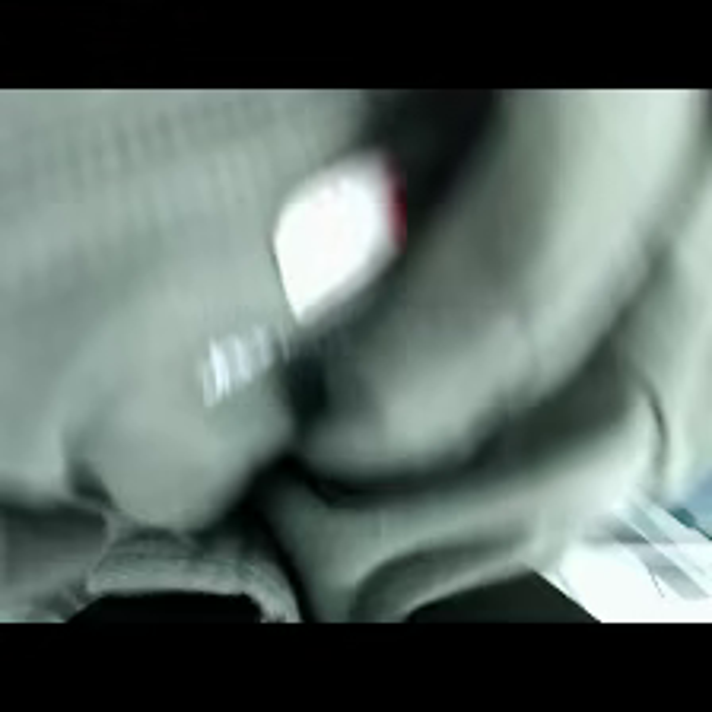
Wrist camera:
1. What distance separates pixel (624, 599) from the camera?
0.348 m
